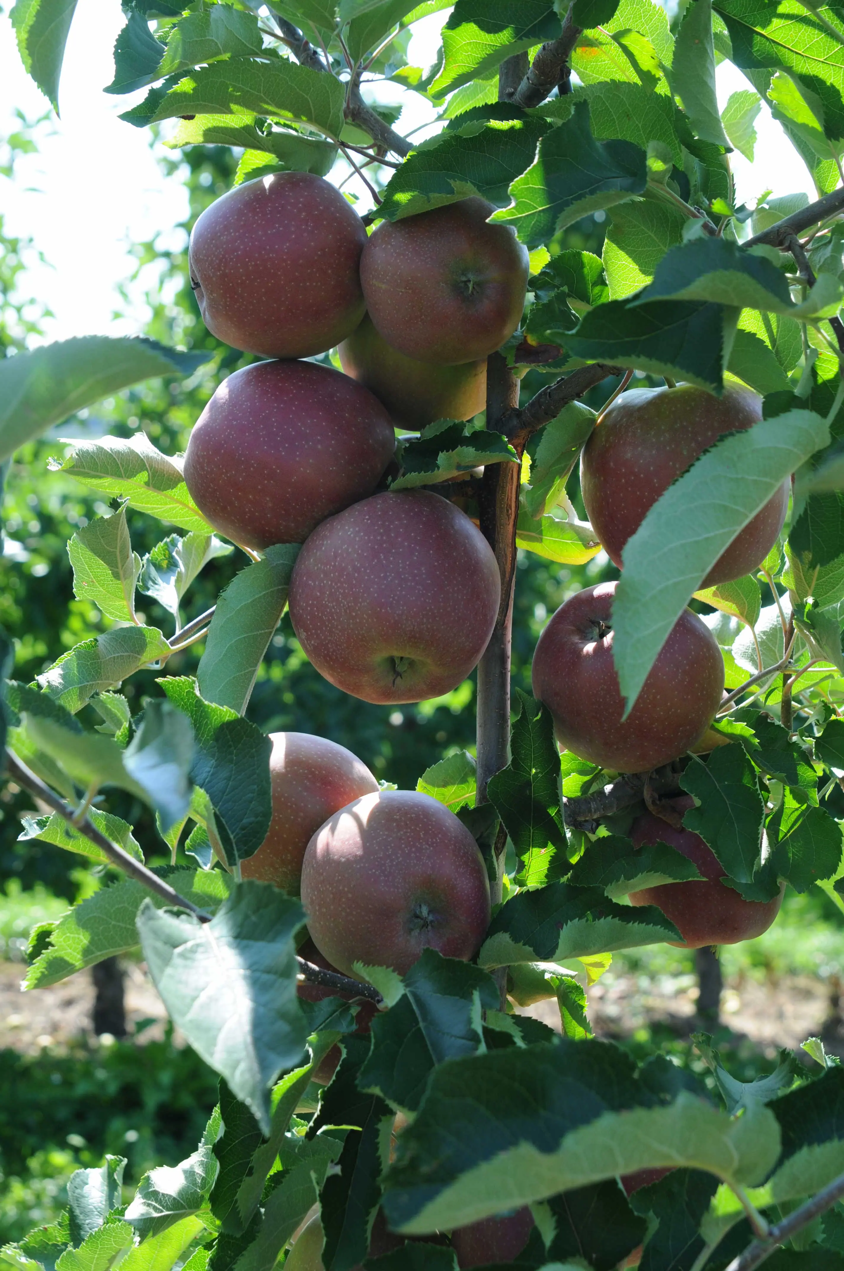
Q: Between the two, the green leaf at pixel (556, 1134) and the cluster of apples at pixel (685, 656), which is the larger?
A: The cluster of apples.
Q: I need the width of the apple at pixel (397, 599).
A: Approx. 0.081 m.
Q: please estimate depth for the cluster of apples at pixel (685, 656)
A: Approx. 0.643 m.
Q: Tell me how far into the scene the apple at pixel (397, 599) sits, measured from the camera.
A: Approx. 0.599 m.
